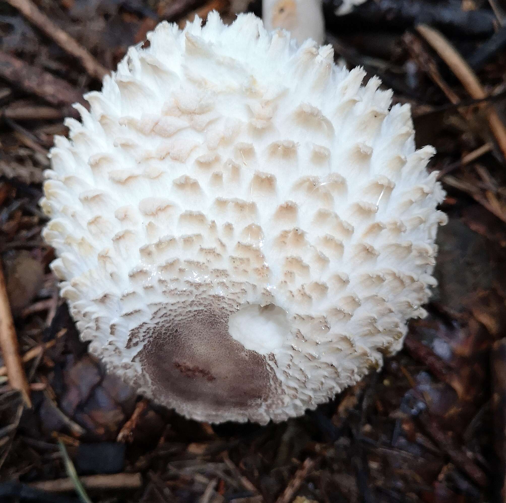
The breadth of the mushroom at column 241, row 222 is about 3.8 inches.
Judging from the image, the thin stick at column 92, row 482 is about 1.3 inches long.
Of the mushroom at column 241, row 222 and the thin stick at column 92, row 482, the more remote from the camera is the thin stick.
